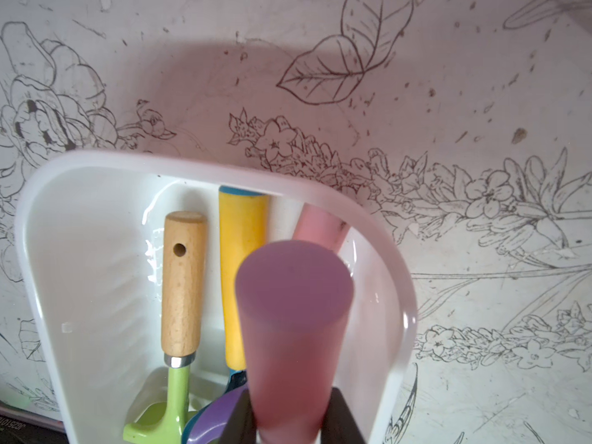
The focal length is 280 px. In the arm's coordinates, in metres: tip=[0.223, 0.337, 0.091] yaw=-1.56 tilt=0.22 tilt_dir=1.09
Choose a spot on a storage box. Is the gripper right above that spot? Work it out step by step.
Storage box: at (26, 242)
Where the gripper would land: (291, 405)
Error right in the image ~ -0.116 m
Error up in the image ~ 0.040 m
Image right, in the arm's axes = (cos(yaw), sin(yaw)) = (cos(-1.56), sin(-1.56)) = (0.011, -1.000)
Image up, in the arm's axes = (-sin(yaw), cos(yaw)) = (1.000, 0.011)
Move = error right * image right + error up * image up = -0.116 * (0.011, -1.000) + 0.040 * (1.000, 0.011) = (0.039, 0.116) m
Goal = tip + move = (0.223, 0.337) + (0.039, 0.116) = (0.262, 0.453) m
Distance to move = sqrt(0.039**2 + 0.116**2) = 0.122 m
Lined up (within 0.02 m)? 0.122 >= 0.02, so no
